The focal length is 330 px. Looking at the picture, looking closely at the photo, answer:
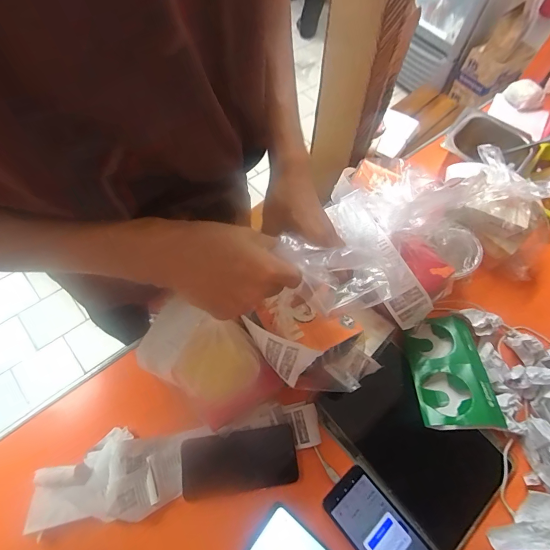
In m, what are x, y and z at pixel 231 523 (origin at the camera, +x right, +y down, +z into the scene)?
(-0.057, 0.323, 0.434)

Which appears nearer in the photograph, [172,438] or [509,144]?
[172,438]

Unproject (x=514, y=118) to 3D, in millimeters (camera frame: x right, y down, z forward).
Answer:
(625, -409, 870)

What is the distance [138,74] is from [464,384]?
547 millimetres

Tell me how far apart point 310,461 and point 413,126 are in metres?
1.218

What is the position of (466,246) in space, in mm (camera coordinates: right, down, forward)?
(311, -46, 540)

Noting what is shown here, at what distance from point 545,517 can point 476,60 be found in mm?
1963

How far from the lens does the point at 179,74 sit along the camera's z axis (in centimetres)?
24.1

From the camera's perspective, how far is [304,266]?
0.313 metres

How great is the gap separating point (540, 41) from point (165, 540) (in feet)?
8.054

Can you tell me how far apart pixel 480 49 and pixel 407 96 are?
0.378 m

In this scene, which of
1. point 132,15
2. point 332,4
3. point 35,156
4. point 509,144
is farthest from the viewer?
point 509,144

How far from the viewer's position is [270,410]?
19.67 inches

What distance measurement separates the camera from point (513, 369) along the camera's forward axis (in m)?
0.533

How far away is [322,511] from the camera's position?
0.448 meters

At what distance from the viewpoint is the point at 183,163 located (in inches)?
12.79

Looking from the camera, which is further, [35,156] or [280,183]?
[280,183]

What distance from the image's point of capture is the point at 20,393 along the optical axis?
1164 millimetres

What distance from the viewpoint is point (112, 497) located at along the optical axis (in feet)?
1.326

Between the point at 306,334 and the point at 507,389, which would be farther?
the point at 507,389

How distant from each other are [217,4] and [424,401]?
52.5 cm

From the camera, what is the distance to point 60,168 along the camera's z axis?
24.7 cm

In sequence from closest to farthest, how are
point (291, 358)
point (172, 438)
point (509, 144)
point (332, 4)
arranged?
point (291, 358)
point (172, 438)
point (332, 4)
point (509, 144)
